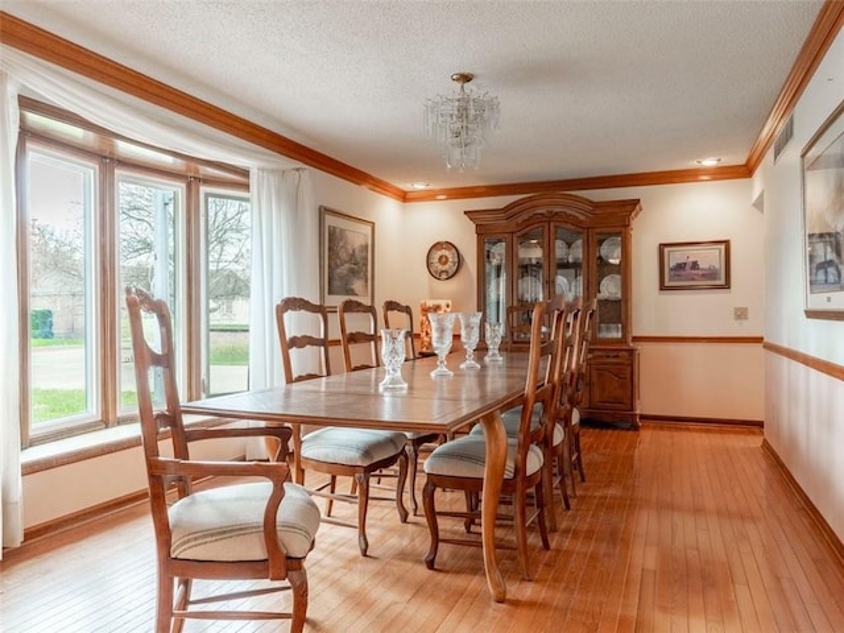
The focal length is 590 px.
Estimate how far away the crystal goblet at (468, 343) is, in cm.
323.2
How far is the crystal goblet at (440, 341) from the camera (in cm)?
274.4
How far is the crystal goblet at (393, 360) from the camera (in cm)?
245.1
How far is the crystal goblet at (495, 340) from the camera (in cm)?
371.1
